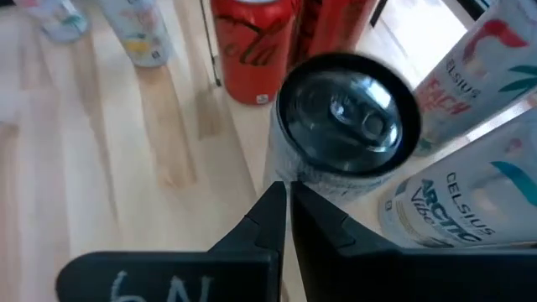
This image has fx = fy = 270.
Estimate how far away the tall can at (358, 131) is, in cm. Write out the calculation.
Real size ≈ 5.5 cm
Edges: (271, 109), (415, 146)
Size in the image = sqrt((415 - 271)^2 + (146 - 109)^2) = 149 px
Depth = focal length * real size / size in the image = 270 * 5.5 / 149 = 10.0 cm
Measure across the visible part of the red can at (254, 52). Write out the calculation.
Real size ≈ 5.6 cm
Edges: (220, 52), (289, 52)
Size in the image = 289 - 220 = 69 px
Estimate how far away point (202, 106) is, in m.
0.334
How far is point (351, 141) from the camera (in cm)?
10.0
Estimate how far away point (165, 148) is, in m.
0.309
